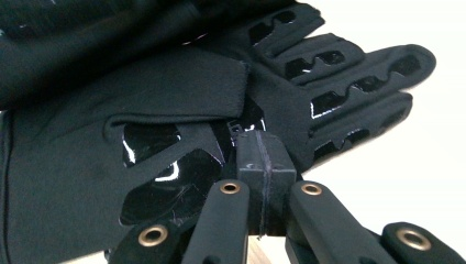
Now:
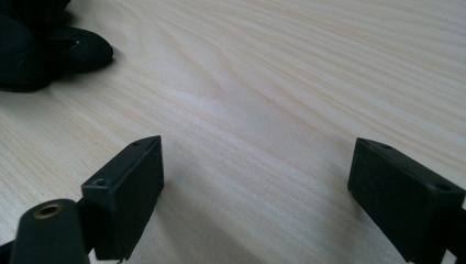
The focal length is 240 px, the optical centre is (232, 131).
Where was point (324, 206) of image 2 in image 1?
out of view
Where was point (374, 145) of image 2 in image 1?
on the gripper
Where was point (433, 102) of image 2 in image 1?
out of view
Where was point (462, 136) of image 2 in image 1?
out of view
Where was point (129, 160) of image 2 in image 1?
on the gripper
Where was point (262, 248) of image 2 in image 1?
out of view
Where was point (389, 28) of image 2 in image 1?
out of view
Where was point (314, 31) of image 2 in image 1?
out of view
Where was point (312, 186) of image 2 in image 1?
out of view
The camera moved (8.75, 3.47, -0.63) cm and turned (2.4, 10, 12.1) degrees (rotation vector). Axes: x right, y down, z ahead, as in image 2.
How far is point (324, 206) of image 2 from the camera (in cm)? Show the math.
Same point in image 1: out of view, so can't triangulate
Estimated depth ≈ 9.9 cm
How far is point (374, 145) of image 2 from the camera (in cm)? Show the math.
Same point in image 1: it moves with the camera, so can't triangulate
Estimated depth ≈ 7.8 cm
